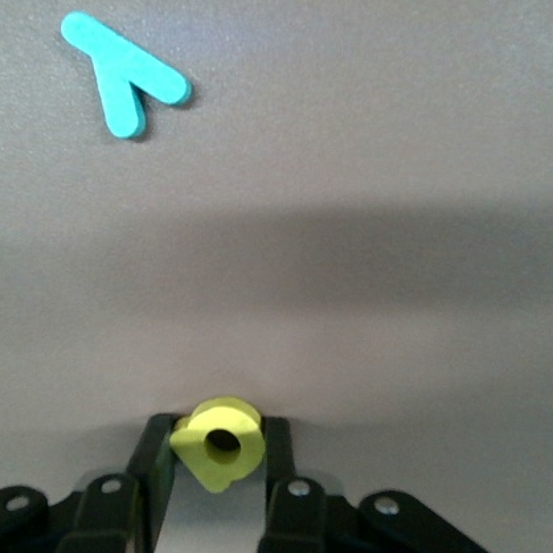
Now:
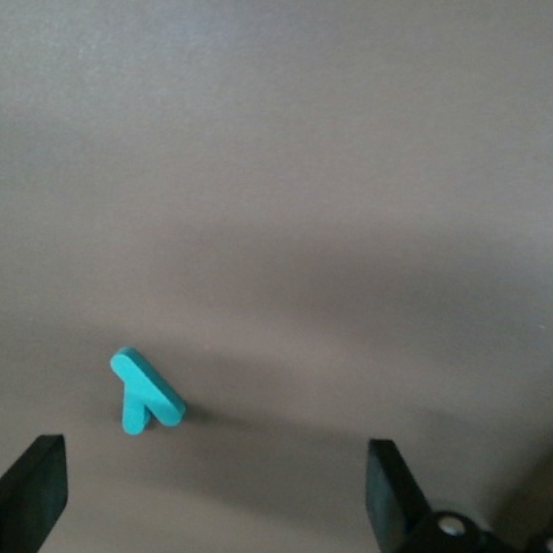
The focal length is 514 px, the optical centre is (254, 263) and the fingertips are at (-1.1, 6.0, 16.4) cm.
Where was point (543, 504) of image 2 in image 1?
out of view
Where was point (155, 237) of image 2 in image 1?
out of view
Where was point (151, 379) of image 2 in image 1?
[127, 39]
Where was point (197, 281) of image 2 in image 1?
out of view
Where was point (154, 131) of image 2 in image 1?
out of view
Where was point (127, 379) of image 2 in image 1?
[93, 48]
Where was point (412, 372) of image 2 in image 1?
out of view
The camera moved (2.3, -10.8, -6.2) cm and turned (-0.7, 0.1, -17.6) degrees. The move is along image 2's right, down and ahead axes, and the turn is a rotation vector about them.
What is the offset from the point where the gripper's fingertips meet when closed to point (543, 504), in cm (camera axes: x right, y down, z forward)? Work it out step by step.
In image 1: out of view, so can't triangulate
Estimated depth ≈ 19.6 cm
Right of the camera = (x − centre x) × depth / focal length = (543 − 254) × 19.6 / 514 = 11.0 cm
Down from the camera = (y − centre y) × depth / focal length = (504 − 263) × 19.6 / 514 = 9.2 cm
Offset = (right, down, depth) − fingertips = (11.0, 9.2, 19.6) − (-1.1, 6.0, 16.4) = (12.1, 3.2, 3.2) cm
Between the fingers? no
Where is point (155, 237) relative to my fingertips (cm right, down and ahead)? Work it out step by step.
In image 1: out of view, so can't triangulate
Estimated depth ≈ 18.9 cm
Right of the camera = (x − centre x) × depth / focal length = (155 − 254) × 18.9 / 514 = -3.6 cm
Down from the camera = (y − centre y) × depth / focal length = (237 − 263) × 18.9 / 514 = -1.0 cm
Offset = (right, down, depth) − fingertips = (-3.6, -1.0, 18.9) − (-1.1, 6.0, 16.4) = (-2.5, -7.0, 2.5) cm
Between the fingers? no
